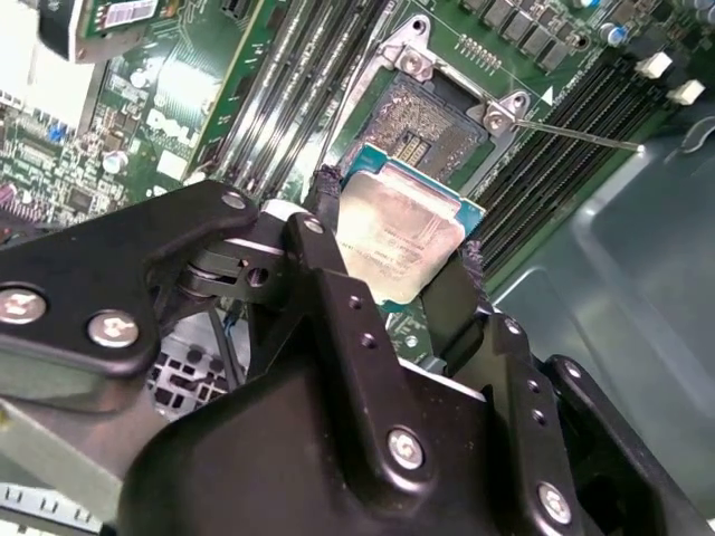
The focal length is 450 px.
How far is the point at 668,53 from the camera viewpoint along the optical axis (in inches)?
7.13

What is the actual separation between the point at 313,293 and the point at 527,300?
0.575 feet

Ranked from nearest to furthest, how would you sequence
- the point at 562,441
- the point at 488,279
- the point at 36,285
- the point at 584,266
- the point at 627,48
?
the point at 36,285 < the point at 562,441 < the point at 627,48 < the point at 584,266 < the point at 488,279

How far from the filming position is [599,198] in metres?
0.220

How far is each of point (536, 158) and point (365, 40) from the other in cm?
9.7

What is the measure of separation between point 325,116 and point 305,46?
0.099 feet

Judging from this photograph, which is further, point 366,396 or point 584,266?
point 584,266

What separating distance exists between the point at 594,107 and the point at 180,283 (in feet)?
0.620

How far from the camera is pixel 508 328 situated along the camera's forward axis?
0.397ft

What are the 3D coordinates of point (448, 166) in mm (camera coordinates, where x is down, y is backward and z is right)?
(-48, -214, 45)

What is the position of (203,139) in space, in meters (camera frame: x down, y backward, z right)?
(-0.052, -0.180, -0.062)

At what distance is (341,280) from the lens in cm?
9.0

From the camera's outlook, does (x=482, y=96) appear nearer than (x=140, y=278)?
No

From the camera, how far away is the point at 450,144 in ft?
0.681

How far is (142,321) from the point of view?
6.4cm

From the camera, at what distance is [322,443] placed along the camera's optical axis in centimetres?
6.4

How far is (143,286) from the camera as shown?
70 millimetres

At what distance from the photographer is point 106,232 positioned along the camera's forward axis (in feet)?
0.247

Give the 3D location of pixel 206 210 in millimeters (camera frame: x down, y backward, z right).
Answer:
(-12, -95, -32)

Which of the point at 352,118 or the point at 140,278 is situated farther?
the point at 352,118

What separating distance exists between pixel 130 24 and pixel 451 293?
138 mm

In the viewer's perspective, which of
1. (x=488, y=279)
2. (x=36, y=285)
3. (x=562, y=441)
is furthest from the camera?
(x=488, y=279)
